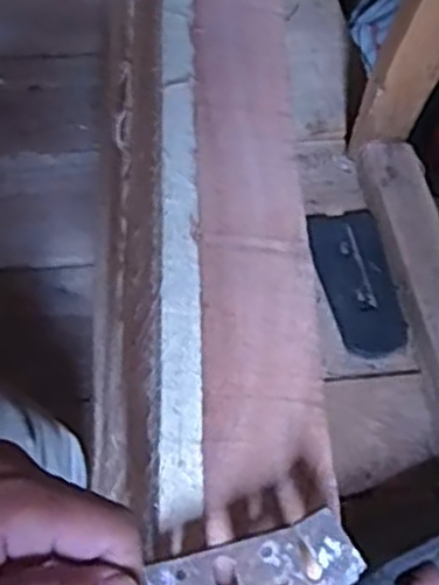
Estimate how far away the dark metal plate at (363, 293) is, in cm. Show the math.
Opposite edges: (334, 215), (378, 359)
Real size ≈ 14.3 cm
Size in pixels = sqrt((378 - 334)^2 + (359 - 215)^2) = 151 px
Focal length ≈ 820 px
Depth = focal length * real size / size in pixels = 820 * 14.3 / 151 = 77.7 cm
